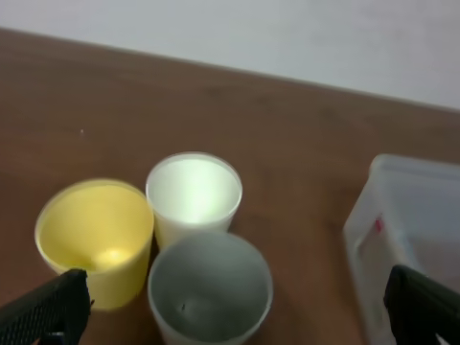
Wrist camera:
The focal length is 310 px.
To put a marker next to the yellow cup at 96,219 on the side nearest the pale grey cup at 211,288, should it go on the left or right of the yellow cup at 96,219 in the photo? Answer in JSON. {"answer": "right"}
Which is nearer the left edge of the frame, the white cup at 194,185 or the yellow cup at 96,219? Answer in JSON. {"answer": "the yellow cup"}
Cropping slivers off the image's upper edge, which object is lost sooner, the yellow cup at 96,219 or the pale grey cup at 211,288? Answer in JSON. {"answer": "the yellow cup"}
